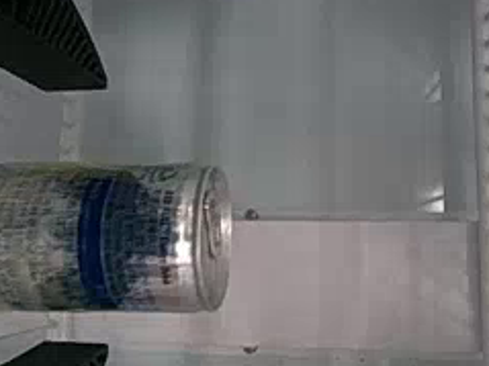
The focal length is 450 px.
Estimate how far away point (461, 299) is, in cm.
27.9
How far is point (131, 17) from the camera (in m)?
0.330
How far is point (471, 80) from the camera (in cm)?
29.9
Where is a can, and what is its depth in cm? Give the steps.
Pixel: (33, 236)
Edge pixels: (65, 164), (65, 309)
Size in pixels = 309 - 164 = 145 px
Actual size ~ 4.9 cm
Depth = focal length * actual size / size in pixels = 450 * 4.9 / 145 = 15.2 cm
